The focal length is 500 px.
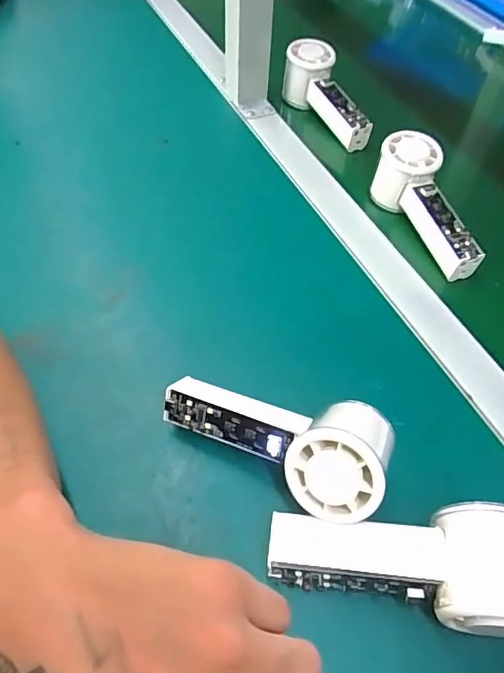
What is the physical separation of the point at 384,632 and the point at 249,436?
0.446ft

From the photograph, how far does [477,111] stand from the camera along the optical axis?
0.833 metres

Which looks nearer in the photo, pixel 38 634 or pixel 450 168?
pixel 38 634

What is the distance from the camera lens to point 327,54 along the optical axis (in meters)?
0.586

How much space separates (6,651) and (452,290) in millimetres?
432

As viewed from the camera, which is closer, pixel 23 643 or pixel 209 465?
pixel 23 643

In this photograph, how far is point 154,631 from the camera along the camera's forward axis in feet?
0.563

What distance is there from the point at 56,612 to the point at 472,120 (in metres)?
0.927

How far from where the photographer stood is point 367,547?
28.7 cm

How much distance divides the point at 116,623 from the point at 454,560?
0.621 ft

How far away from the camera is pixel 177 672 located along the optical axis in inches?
6.58

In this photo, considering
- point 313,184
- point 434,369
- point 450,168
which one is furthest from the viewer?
point 450,168

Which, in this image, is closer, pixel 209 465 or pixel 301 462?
pixel 301 462

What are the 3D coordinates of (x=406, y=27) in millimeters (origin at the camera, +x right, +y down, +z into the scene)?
(310, -618, 1008)

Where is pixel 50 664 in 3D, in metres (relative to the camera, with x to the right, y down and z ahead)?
(-0.065, 0.105, 0.162)

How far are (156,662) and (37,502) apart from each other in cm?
7.0

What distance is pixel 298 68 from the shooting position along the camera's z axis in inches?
23.17

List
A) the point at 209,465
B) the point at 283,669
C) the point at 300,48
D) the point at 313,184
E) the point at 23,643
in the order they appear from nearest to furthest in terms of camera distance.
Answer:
the point at 23,643 → the point at 283,669 → the point at 209,465 → the point at 313,184 → the point at 300,48

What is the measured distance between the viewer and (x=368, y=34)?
3.432ft

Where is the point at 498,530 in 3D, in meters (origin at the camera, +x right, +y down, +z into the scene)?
(0.134, 0.105, 0.273)

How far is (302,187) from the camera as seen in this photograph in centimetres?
51.5

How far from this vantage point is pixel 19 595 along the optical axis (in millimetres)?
168
